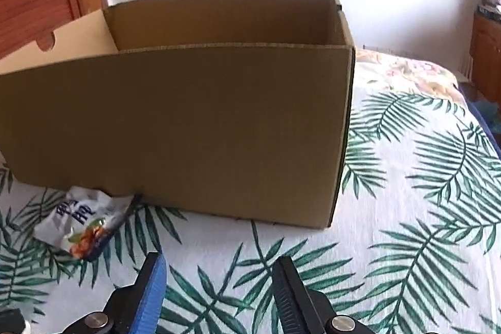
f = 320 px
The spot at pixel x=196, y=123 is 76 mm above the bed.
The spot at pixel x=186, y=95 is 94 mm above the bed.
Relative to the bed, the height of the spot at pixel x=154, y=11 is 101 mm.
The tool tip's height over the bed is 50 mm.
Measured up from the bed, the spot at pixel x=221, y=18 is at 85 mm.
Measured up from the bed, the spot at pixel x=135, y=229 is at 0 mm.
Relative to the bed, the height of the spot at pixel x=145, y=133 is 68 mm.
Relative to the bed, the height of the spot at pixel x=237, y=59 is 113 mm.
